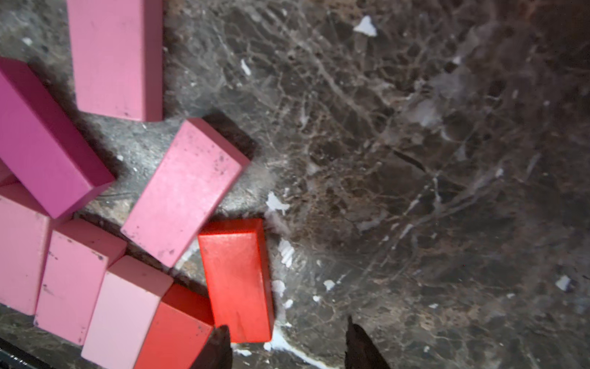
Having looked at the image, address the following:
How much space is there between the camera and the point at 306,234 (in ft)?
0.411

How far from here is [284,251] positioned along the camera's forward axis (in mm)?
128

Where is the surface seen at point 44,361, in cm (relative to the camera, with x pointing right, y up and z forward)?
(-16.6, -11.0, 15.4)

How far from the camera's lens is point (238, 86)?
4.30 inches

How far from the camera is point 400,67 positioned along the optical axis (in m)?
0.105

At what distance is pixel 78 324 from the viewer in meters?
0.127

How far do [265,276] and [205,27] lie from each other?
0.108 m

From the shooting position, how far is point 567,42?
0.101 m

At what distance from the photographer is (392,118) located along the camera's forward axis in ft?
0.362

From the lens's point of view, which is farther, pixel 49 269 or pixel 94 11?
pixel 49 269

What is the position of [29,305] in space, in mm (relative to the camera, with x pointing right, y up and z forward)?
(-142, -60, 124)

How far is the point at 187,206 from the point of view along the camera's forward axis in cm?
10.9

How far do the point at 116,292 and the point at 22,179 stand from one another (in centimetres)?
6.4

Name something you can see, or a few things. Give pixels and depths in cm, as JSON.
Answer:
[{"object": "tilted red block", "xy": [238, 278], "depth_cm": 11.7}]

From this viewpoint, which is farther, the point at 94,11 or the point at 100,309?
the point at 100,309

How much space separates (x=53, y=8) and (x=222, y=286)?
0.444 ft

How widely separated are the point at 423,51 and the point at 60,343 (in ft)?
0.829

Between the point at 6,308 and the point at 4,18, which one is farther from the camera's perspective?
the point at 6,308
